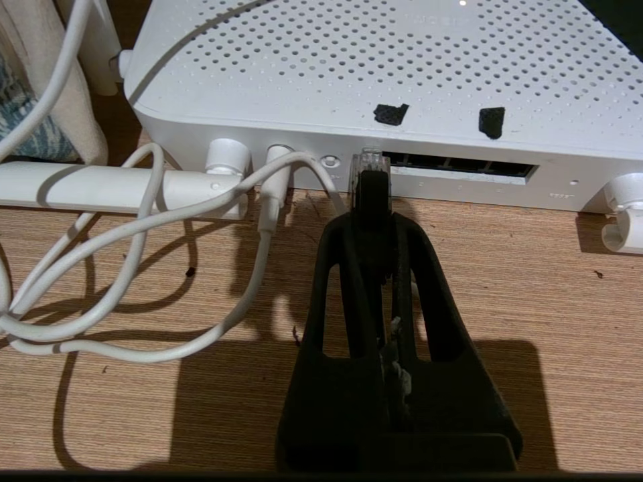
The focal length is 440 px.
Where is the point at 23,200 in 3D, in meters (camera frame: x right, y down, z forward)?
(-0.090, -0.012, 0.132)

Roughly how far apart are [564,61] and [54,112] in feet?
0.527

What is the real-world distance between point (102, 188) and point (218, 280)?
1.78 inches

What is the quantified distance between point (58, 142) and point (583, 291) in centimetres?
17.8

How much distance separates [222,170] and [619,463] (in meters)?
0.144

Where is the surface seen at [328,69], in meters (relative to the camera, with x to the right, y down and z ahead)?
(0.002, -0.055, 0.139)

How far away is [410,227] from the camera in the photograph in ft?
0.380

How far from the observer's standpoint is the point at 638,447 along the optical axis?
118mm

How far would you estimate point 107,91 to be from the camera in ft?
0.529

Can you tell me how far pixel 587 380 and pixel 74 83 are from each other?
17.8 cm

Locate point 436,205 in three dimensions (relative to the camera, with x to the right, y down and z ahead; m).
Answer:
(0.042, -0.013, 0.156)

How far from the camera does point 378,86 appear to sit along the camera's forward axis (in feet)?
0.443

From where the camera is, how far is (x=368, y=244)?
11.6 cm

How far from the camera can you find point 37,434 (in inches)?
4.91

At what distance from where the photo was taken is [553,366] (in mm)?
130

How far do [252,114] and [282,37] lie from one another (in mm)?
32

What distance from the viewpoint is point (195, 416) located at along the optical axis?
0.126 m

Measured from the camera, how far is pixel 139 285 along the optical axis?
0.473 ft
